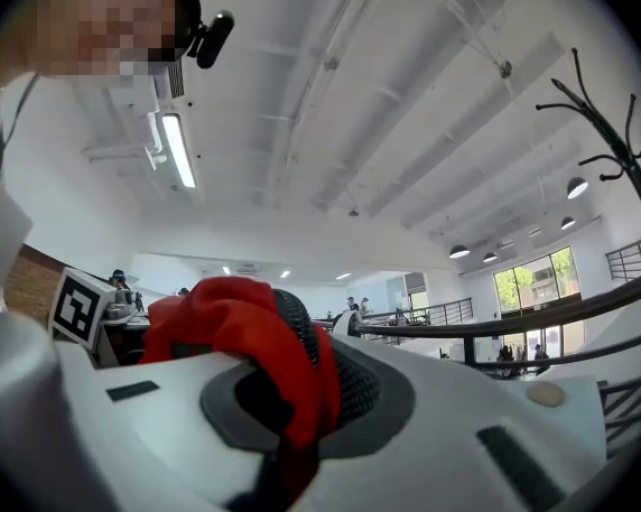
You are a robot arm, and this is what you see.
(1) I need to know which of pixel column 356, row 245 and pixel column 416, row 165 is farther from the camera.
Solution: Pixel column 356, row 245 is further.
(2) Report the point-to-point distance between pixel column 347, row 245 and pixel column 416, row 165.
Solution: About 2.44 m.
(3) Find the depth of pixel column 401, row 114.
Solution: Close to 1.80 m.
